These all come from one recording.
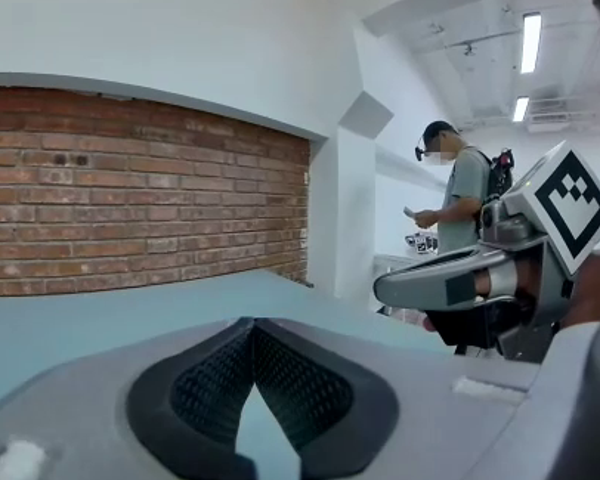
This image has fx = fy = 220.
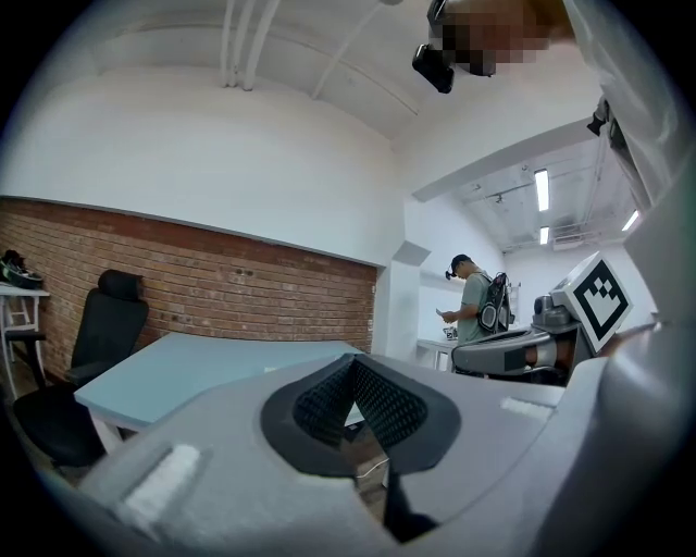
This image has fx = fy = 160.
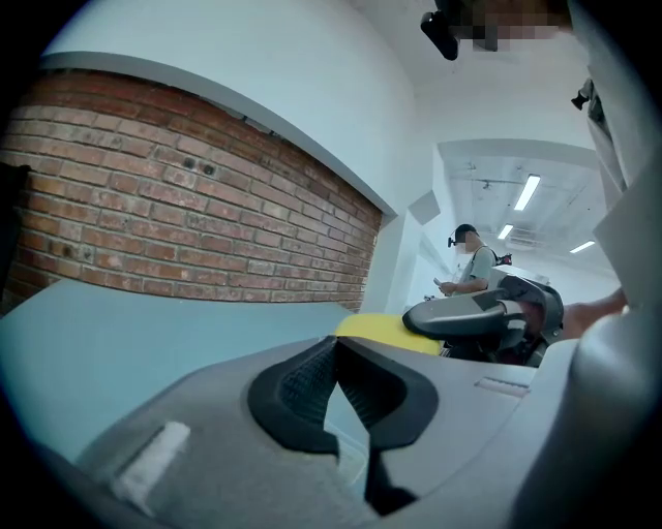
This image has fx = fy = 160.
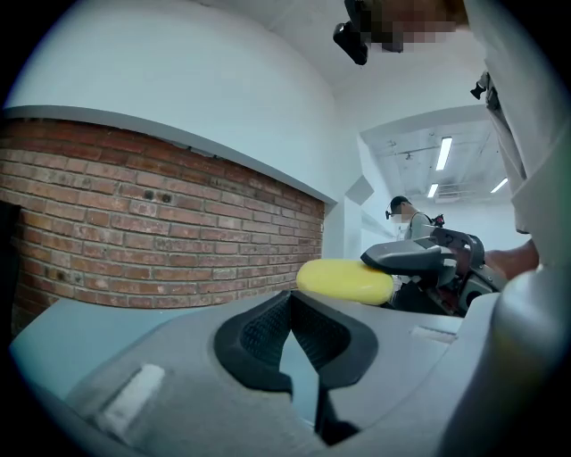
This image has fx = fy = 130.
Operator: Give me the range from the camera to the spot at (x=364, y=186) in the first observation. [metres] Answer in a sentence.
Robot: Measured from the camera, the spot at (x=364, y=186) in the first observation is 1.277 meters away.
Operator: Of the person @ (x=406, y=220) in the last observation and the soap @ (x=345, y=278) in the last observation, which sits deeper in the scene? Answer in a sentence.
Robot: Ranking the person @ (x=406, y=220) in the last observation and the soap @ (x=345, y=278) in the last observation by depth, the farther comes out as the person.
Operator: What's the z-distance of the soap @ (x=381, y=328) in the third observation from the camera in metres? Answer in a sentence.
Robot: The soap @ (x=381, y=328) in the third observation appears at a camera distance of 0.109 meters.
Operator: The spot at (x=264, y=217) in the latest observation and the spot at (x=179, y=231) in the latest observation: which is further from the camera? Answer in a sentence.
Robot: Out of the spot at (x=264, y=217) in the latest observation and the spot at (x=179, y=231) in the latest observation, the one further from the camera is the spot at (x=264, y=217) in the latest observation.
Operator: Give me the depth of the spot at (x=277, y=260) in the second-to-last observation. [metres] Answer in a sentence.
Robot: The spot at (x=277, y=260) in the second-to-last observation lies at roughly 0.634 meters from the camera.
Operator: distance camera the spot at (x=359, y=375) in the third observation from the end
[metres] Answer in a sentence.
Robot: From where the picture was taken, the spot at (x=359, y=375) in the third observation from the end is about 0.089 meters away.
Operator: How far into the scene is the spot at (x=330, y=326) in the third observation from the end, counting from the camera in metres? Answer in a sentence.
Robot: From the lens, the spot at (x=330, y=326) in the third observation from the end is about 1.250 meters away.
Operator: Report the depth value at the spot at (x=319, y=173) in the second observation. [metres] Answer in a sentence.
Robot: The estimated depth of the spot at (x=319, y=173) in the second observation from the camera is 1.172 meters.
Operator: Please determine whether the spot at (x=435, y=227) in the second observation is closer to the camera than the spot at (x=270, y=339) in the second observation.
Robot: no
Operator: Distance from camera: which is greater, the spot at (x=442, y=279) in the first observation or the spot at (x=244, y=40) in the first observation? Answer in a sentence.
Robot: In terms of distance to the camera, between the spot at (x=442, y=279) in the first observation and the spot at (x=244, y=40) in the first observation the larger belongs to the spot at (x=244, y=40) in the first observation.
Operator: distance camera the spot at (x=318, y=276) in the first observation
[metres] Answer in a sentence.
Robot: The camera's distance to the spot at (x=318, y=276) in the first observation comes out to 1.246 meters.
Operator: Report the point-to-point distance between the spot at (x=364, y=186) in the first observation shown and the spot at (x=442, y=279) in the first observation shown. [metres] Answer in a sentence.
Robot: Between the spot at (x=364, y=186) in the first observation shown and the spot at (x=442, y=279) in the first observation shown, the distance is 1.207 meters.
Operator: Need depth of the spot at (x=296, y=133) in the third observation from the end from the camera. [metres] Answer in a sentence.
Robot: The camera is separated from the spot at (x=296, y=133) in the third observation from the end by 1.093 meters.
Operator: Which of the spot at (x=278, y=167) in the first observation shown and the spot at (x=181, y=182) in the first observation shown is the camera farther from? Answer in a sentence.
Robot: Measured from the camera, the farther of the spot at (x=278, y=167) in the first observation shown and the spot at (x=181, y=182) in the first observation shown is the spot at (x=278, y=167) in the first observation shown.
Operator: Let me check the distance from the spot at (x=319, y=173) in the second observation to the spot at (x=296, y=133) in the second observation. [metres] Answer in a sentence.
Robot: The actual distance between the spot at (x=319, y=173) in the second observation and the spot at (x=296, y=133) in the second observation is close to 0.449 meters.
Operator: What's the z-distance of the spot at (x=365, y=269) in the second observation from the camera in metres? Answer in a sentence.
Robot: The estimated depth of the spot at (x=365, y=269) in the second observation from the camera is 1.495 meters.
